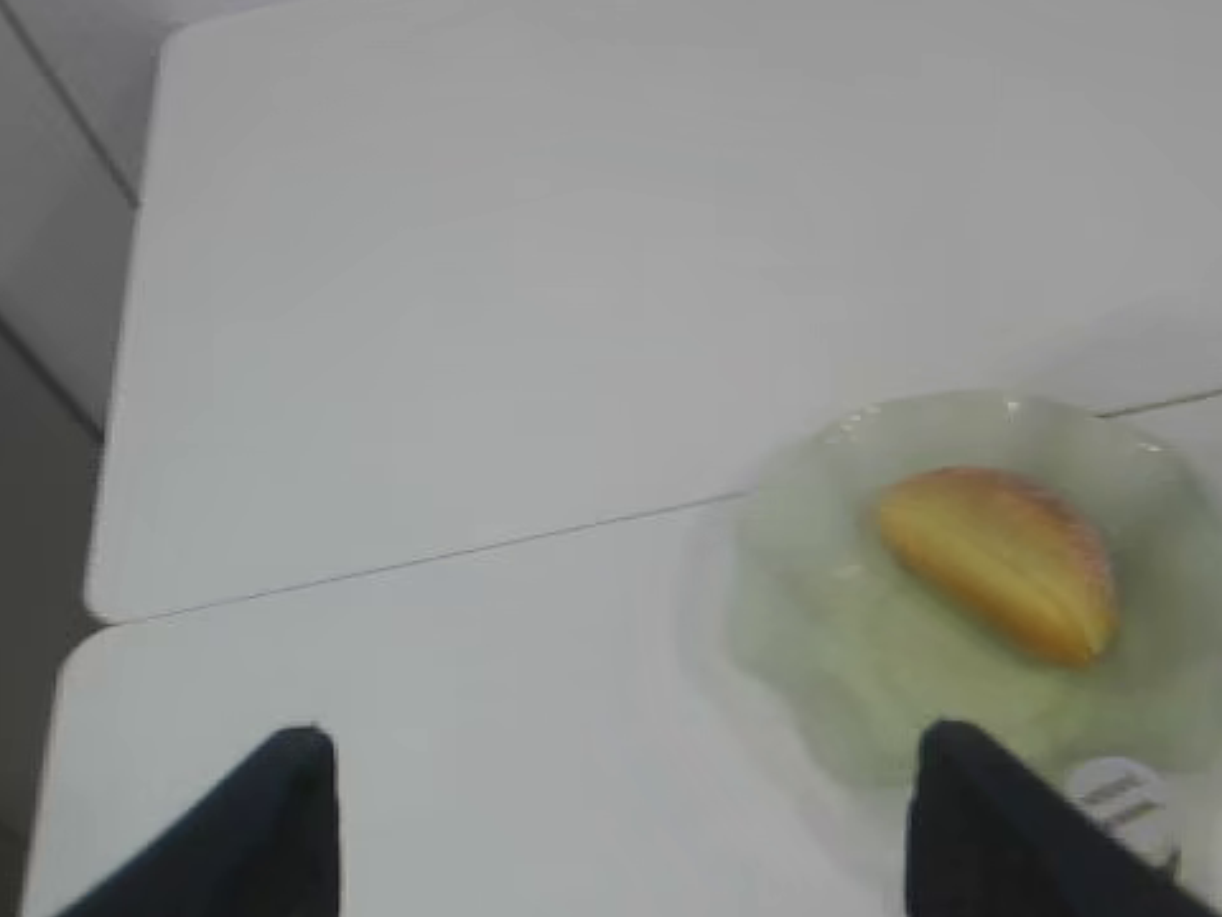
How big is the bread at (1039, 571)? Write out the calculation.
Actual span ≈ 10.9 cm
Edges: (908, 479), (1116, 626)
Span in the image = √((1116 − 908)² + (626 − 479)²) = 255 px
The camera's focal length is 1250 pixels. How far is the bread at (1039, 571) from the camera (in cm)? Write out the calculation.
Depth = focal length × actual span / span in the image = 1250 × 10.9 / 255 = 53.4 cm
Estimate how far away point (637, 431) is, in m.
0.701
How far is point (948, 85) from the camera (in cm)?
82.7
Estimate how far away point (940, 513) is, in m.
0.562
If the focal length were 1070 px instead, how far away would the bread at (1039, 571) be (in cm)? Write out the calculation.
Depth = focal length × actual span / span in the image = 1070 × 10.9 / 255 = 45.7 cm
